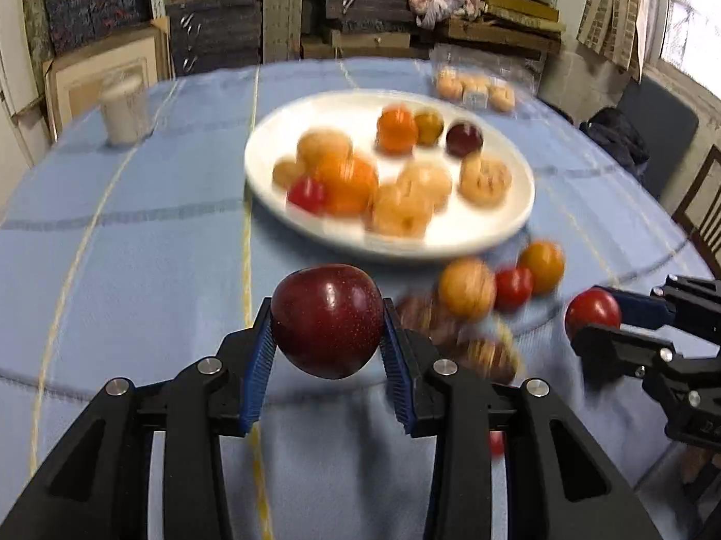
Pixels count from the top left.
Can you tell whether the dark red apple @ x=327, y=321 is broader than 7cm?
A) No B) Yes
A
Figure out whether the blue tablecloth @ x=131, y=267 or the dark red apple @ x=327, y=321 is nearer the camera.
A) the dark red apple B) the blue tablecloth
A
